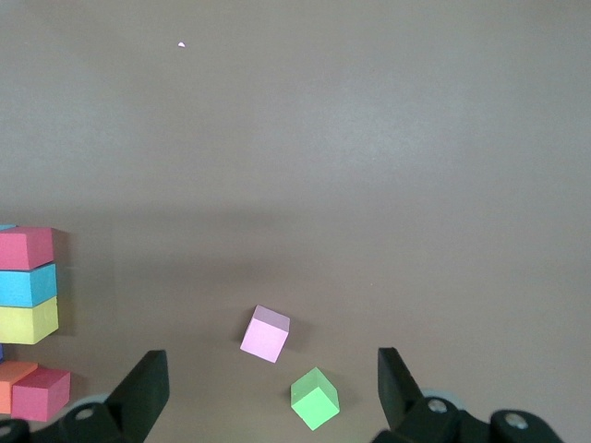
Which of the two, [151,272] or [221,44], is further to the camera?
[151,272]

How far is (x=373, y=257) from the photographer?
24.05 inches

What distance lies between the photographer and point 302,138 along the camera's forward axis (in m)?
0.583

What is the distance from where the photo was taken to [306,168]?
1.937ft

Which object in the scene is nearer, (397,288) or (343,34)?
(343,34)

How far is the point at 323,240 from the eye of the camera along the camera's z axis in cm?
60.9

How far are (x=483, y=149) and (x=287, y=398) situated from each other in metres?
0.554

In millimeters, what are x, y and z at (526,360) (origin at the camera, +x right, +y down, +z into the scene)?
(410, 246, 633)

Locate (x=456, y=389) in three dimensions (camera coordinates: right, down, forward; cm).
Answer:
(29.0, 30.5, 64.6)

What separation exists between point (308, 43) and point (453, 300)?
19.36 inches

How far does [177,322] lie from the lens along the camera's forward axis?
25.24 inches

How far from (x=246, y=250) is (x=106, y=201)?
0.831 ft

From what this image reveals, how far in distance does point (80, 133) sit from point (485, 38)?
2.193ft

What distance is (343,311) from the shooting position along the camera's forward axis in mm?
628

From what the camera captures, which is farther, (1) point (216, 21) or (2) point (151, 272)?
(2) point (151, 272)

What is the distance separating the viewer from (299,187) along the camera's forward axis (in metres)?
0.596

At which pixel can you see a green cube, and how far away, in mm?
(314, 398), 595 mm

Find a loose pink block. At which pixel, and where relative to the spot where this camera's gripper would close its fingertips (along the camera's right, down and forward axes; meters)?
(265, 335), offset (-0.042, 0.124, 0.418)

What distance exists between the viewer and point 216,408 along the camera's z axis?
0.667 meters
